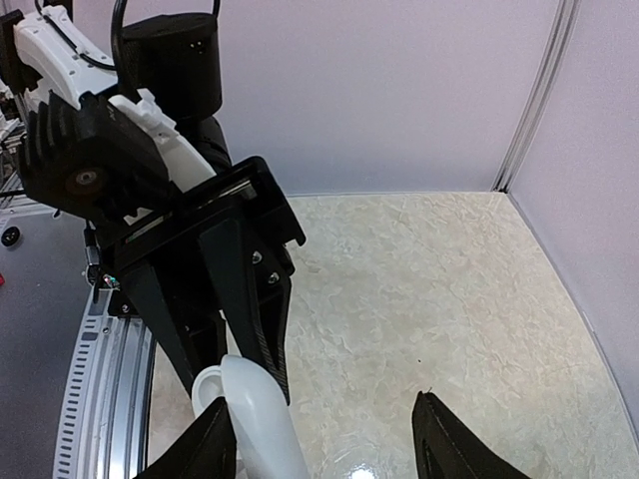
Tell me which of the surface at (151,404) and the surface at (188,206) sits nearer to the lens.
The surface at (188,206).
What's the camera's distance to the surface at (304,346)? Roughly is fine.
Around 441 millimeters.
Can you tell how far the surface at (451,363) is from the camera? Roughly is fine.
Around 429 millimeters.
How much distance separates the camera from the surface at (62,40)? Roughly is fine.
Around 227 millimeters.
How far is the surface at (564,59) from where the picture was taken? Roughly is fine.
Around 483 millimeters.
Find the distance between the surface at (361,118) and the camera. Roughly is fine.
Around 606 millimeters.
